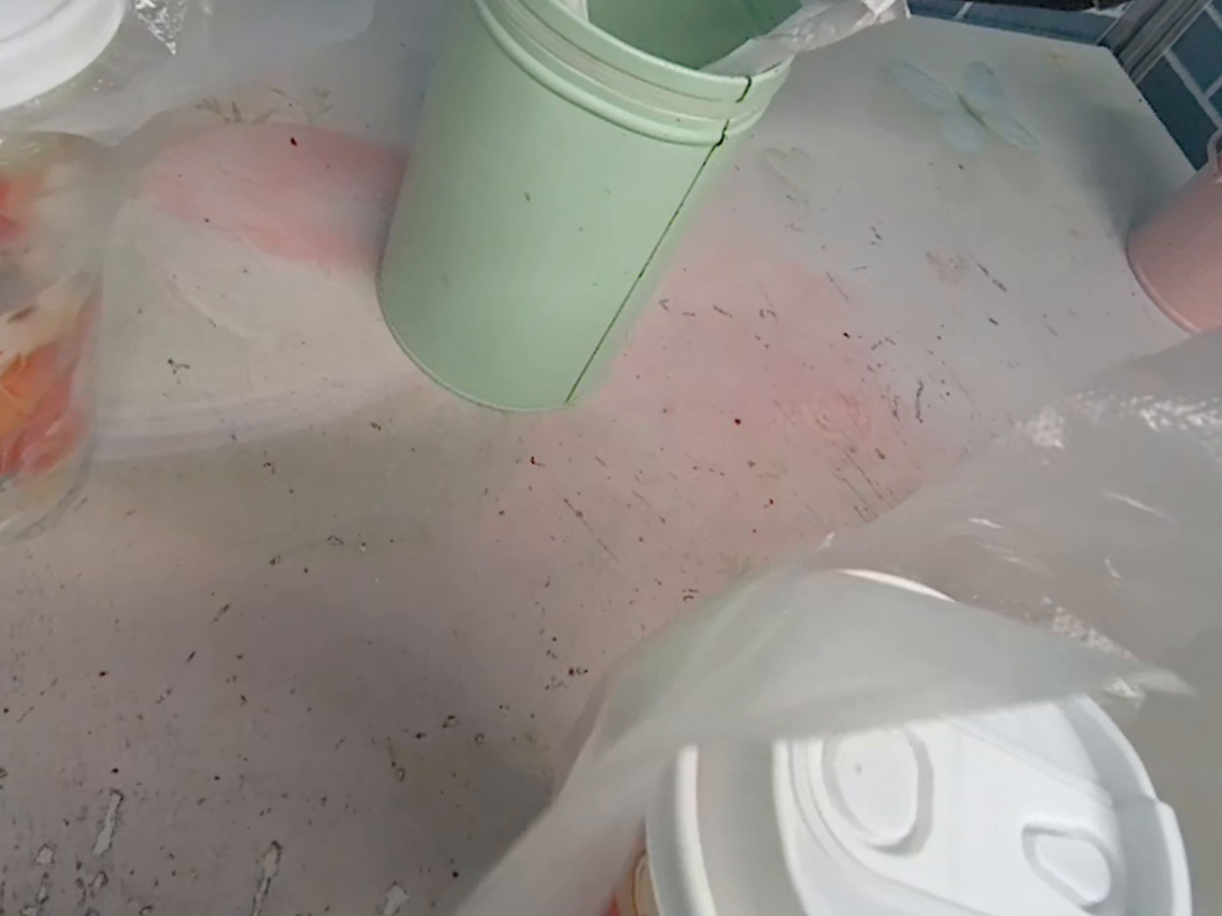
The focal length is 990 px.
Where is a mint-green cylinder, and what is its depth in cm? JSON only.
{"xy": [577, 136], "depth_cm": 29.8}
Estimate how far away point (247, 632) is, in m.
0.312
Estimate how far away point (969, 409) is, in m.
0.498
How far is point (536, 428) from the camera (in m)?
0.392
